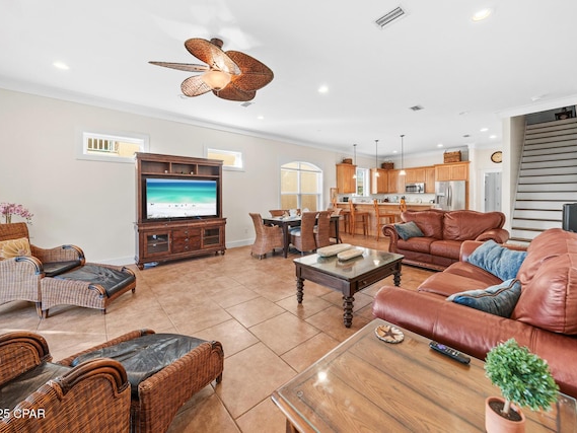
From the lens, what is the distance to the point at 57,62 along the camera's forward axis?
311 centimetres

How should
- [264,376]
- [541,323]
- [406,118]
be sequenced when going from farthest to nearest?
1. [406,118]
2. [264,376]
3. [541,323]

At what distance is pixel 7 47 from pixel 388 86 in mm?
4636

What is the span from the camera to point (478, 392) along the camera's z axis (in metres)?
0.86

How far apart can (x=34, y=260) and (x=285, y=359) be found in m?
2.77

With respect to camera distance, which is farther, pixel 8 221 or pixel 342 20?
pixel 8 221

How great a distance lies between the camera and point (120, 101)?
4.30m

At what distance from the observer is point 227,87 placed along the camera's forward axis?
2745 mm

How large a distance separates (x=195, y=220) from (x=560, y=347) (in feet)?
15.9

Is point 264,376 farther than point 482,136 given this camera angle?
No

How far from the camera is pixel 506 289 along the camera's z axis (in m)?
1.37

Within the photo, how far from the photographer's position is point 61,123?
397 centimetres

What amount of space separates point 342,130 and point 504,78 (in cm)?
317

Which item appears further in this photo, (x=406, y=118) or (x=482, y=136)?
(x=482, y=136)

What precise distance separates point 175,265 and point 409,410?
4382 millimetres

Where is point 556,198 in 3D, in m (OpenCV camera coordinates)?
(5.67, -0.39, 5.04)

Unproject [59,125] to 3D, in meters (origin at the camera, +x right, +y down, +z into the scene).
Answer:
(-3.51, -1.41, 3.96)

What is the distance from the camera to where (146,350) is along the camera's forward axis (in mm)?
1469

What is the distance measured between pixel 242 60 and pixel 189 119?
3.30 metres

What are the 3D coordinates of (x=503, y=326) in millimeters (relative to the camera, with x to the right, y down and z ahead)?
(983, 499, 1098)

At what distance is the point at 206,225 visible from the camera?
4919 mm

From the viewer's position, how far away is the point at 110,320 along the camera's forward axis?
8.28ft

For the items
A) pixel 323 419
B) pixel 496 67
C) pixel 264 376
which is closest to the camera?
pixel 323 419
